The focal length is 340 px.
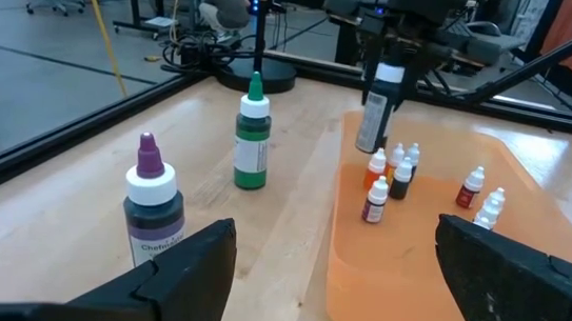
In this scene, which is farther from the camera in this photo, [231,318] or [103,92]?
[103,92]

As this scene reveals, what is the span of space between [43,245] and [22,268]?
23 mm

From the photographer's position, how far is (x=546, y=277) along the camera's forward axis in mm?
61

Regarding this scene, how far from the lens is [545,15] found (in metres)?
4.060

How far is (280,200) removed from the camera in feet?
1.159

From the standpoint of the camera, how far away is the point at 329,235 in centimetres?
31.5

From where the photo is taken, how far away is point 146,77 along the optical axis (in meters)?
2.938

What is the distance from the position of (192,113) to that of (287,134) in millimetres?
145

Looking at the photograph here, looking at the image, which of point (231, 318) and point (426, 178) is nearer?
point (231, 318)

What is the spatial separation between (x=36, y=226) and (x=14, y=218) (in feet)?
0.077

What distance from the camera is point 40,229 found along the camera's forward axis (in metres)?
0.287

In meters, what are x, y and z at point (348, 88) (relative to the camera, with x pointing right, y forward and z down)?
(0.126, 0.683, -0.144)

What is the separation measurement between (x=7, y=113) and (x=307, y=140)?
94.99 inches

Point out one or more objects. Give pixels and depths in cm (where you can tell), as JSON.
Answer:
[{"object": "translucent orange tray", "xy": [427, 278]}, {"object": "small bottles", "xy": [400, 185], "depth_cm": 36.1}, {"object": "green bottle", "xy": [252, 136], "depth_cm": 33.3}, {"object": "purple bottle", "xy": [154, 209], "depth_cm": 20.8}, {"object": "dark bottle", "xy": [375, 115], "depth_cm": 35.9}]

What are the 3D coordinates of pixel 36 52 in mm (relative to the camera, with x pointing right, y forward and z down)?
(-2228, 3140, -970)

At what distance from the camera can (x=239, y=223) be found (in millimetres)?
318

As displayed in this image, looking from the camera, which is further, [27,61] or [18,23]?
[18,23]

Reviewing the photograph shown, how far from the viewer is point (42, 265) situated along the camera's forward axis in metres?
0.257
